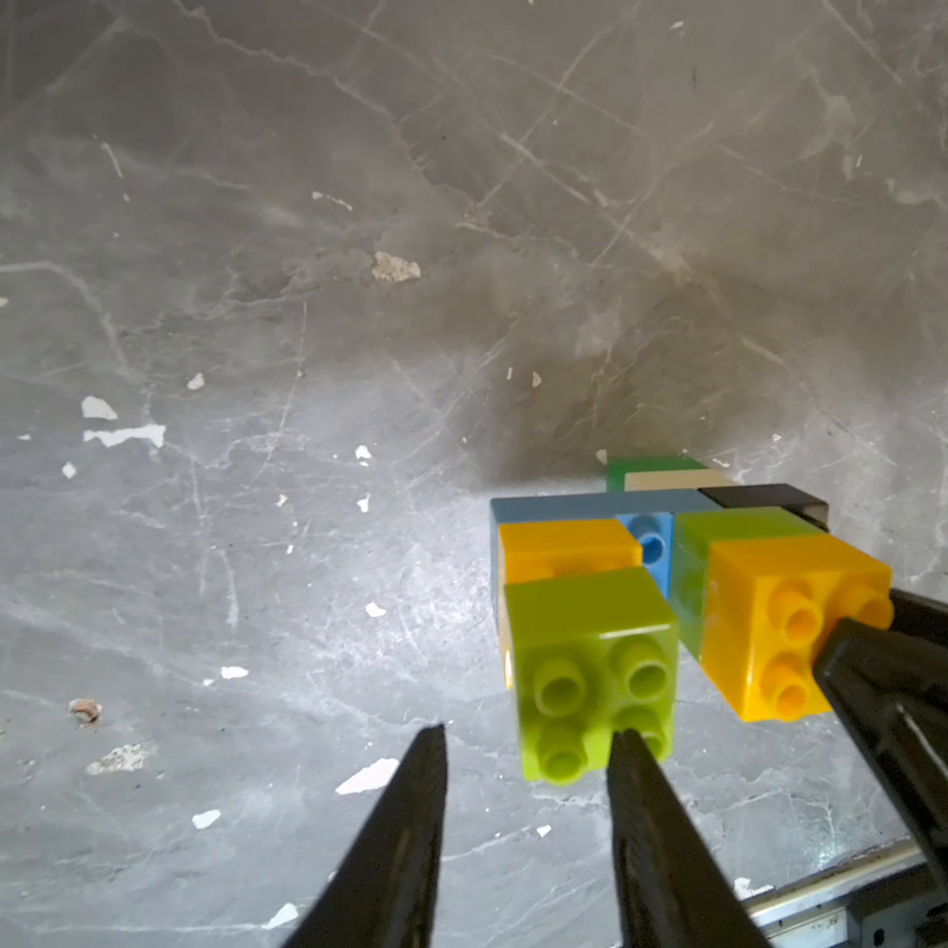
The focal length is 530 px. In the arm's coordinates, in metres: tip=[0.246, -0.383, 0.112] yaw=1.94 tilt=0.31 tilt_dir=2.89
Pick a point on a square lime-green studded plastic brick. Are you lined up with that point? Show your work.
Square lime-green studded plastic brick: at (592, 626)
Where the gripper would land: (514, 739)
Offset right in the image: about 0.015 m
Offset up in the image: about 0.020 m
Image right, in the arm's axes = (cos(yaw), sin(yaw)) = (cos(1.94), sin(1.94)) = (-0.361, 0.933)
Image up, in the arm's axes = (-sin(yaw), cos(yaw)) = (-0.933, -0.361)
Move = offset right * image right + offset up * image up = 0.015 * (-0.361, 0.933) + 0.020 * (-0.933, -0.361) = (-0.024, 0.007) m
Goal = tip + move = (0.246, -0.383) + (-0.024, 0.007) = (0.222, -0.376) m
Length of the move = sqrt((-0.024)^2 + 0.007^2) = 0.025 m
Lined up (within 0.02 m)? 0.025 >= 0.02, so no
